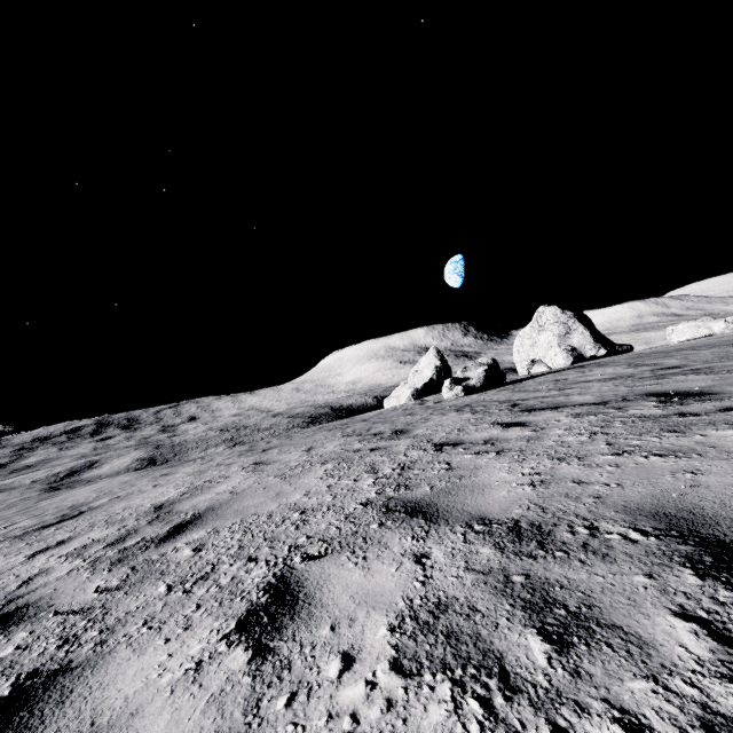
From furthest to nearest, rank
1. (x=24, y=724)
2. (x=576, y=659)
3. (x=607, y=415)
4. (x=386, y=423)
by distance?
(x=386, y=423), (x=607, y=415), (x=24, y=724), (x=576, y=659)

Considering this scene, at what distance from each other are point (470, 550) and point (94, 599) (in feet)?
7.86

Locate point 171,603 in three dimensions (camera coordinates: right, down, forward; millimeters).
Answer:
(-1104, 1337, 2072)

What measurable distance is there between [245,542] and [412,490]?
1363 millimetres

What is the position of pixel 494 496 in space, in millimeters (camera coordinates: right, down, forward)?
(868, 884, 2492)

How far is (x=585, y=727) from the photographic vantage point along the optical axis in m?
0.88

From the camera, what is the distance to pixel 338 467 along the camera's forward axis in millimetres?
4832

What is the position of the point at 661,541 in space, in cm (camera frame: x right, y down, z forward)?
(124, 73, 154)

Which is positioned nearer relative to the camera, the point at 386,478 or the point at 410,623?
the point at 410,623

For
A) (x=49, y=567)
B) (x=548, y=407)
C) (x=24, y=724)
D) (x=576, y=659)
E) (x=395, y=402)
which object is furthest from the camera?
(x=395, y=402)

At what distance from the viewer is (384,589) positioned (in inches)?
66.4

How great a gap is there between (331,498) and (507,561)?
2.01 metres

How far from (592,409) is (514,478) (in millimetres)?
2744

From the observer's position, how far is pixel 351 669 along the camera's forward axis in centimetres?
125

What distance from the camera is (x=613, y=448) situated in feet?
9.65

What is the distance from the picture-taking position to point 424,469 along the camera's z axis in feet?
12.1

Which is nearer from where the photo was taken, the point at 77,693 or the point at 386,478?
the point at 77,693

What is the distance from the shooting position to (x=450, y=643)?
126 centimetres

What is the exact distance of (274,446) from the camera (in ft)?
32.8

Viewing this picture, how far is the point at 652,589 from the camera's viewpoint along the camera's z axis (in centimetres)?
128

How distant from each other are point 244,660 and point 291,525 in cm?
148

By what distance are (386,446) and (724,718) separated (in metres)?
4.92

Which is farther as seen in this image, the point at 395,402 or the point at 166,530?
the point at 395,402
